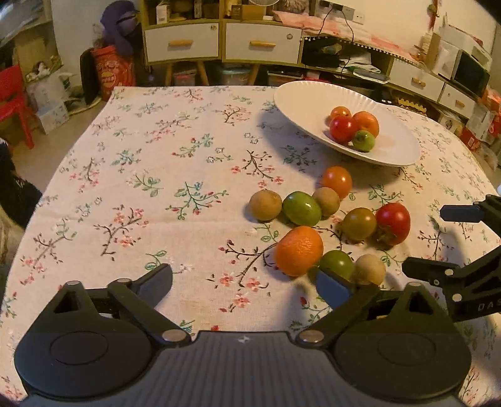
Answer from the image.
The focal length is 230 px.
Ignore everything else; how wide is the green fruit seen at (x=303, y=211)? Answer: 34 mm
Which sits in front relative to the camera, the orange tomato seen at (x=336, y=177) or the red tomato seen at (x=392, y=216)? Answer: the red tomato
